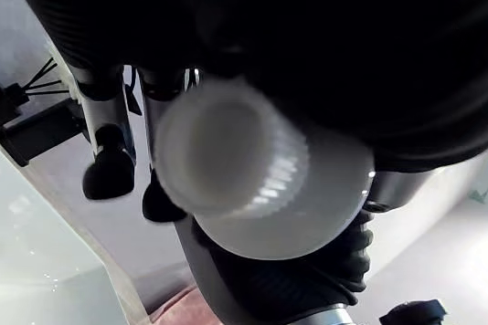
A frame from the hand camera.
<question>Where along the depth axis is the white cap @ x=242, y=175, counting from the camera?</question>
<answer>64 millimeters</answer>
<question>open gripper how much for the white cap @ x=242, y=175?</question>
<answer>40 millimeters</answer>
